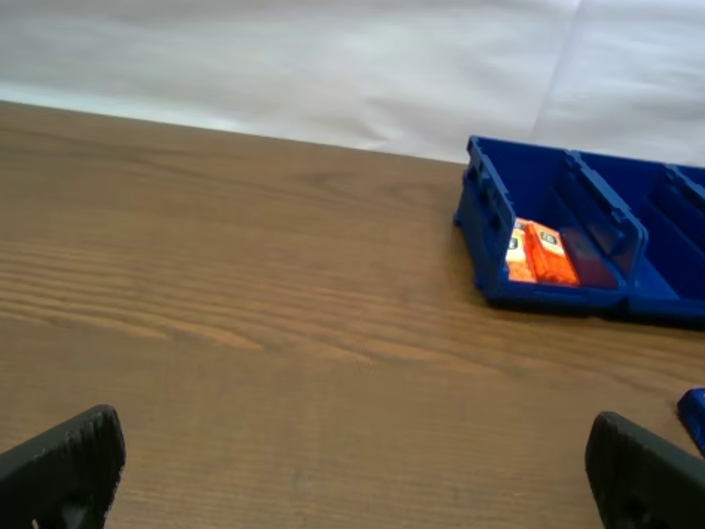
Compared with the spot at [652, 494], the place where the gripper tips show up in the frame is higher.
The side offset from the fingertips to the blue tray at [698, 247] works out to 11 inches right.
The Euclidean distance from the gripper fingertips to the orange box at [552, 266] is 13 inches.
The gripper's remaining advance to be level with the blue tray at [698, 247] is 12 inches.
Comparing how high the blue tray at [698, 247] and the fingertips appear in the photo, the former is higher.
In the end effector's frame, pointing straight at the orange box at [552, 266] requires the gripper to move down.
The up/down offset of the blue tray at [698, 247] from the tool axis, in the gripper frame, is 4 inches down.
